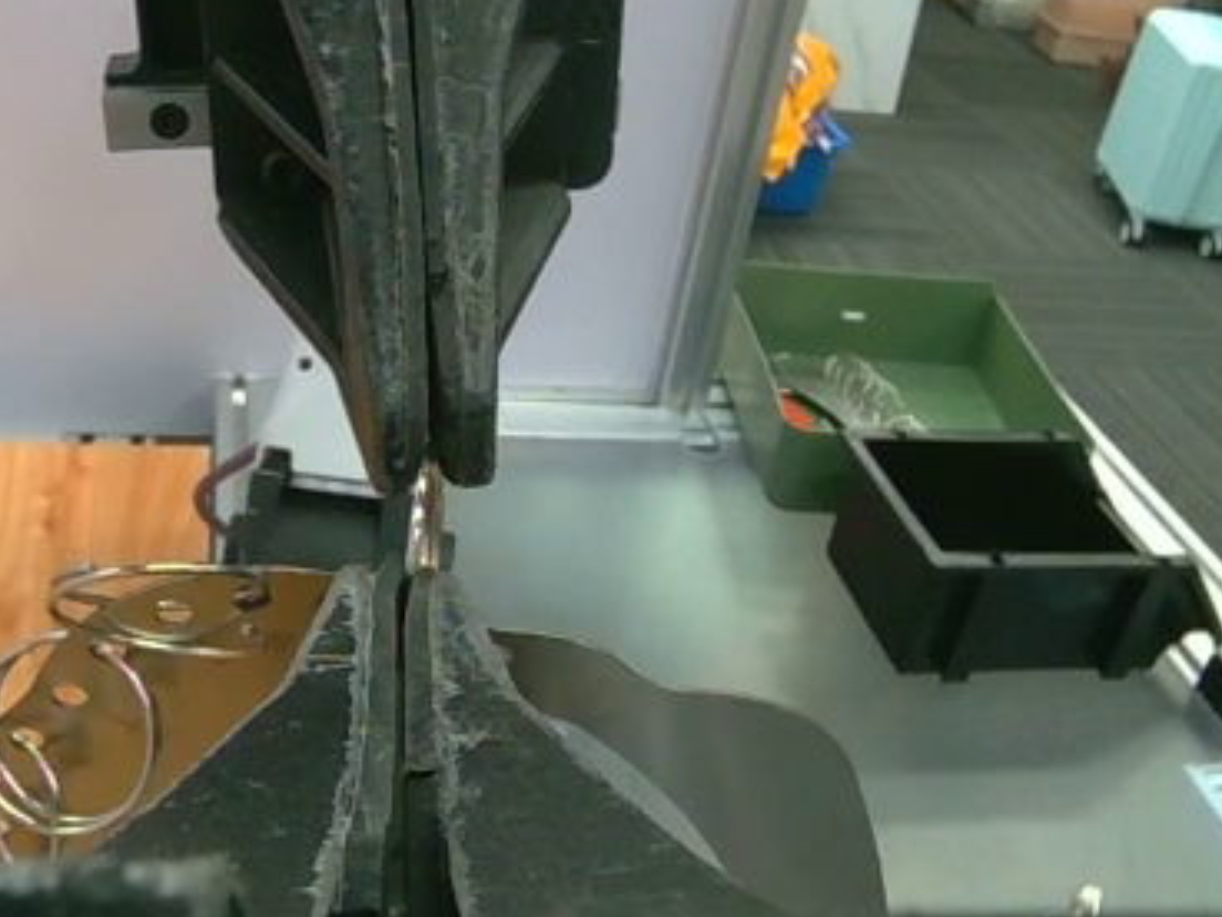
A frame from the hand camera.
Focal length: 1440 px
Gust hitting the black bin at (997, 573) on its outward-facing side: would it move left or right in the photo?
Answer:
left
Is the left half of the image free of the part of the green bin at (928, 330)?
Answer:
yes
